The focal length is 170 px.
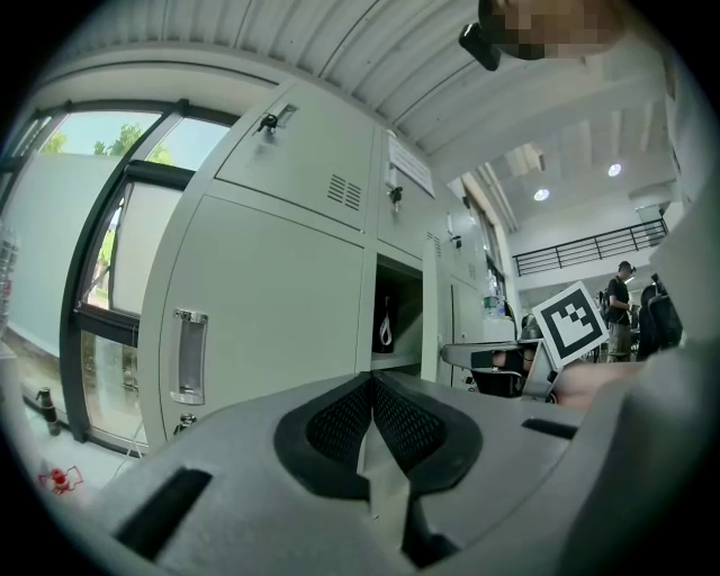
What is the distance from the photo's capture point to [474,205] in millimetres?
3797

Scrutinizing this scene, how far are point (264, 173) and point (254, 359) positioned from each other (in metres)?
0.266

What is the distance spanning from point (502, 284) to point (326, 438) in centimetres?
559.8

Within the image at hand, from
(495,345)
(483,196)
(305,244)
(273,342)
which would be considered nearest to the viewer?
(495,345)

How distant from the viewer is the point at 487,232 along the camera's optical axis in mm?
4058

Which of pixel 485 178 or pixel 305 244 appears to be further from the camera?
pixel 485 178

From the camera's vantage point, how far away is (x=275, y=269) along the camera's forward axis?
0.208m

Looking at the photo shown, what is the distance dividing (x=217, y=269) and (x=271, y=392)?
0.164m

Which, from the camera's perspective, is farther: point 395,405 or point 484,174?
point 484,174

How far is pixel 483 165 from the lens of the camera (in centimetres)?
306.7

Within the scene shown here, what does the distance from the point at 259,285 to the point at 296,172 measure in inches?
7.83

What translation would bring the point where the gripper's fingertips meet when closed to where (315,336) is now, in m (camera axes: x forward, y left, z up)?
(0.116, 0.074, -0.015)

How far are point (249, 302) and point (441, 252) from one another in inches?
19.27

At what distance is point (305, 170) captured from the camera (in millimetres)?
255

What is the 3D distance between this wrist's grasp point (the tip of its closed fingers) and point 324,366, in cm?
14.4

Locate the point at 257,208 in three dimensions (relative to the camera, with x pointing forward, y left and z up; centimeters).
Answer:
(20.2, 14.8, 11.1)

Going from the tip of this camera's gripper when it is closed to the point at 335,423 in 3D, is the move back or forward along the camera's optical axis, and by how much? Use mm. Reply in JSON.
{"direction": "back", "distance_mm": 42}

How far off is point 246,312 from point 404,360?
352 millimetres

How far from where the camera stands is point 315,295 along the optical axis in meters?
0.236

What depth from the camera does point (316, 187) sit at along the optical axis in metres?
0.263

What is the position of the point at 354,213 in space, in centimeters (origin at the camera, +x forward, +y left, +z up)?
(30.3, 1.6, 14.1)

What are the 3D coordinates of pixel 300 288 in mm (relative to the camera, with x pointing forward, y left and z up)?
(225, 86, -1)

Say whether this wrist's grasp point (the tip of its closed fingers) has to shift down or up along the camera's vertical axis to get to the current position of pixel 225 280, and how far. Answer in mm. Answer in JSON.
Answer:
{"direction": "up", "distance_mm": 62}

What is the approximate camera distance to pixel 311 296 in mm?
232

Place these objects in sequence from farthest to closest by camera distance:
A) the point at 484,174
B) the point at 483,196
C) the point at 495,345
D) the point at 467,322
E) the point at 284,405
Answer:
1. the point at 483,196
2. the point at 484,174
3. the point at 467,322
4. the point at 495,345
5. the point at 284,405

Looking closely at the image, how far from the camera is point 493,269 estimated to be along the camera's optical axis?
3.594 metres

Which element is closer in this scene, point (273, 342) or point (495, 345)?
point (495, 345)
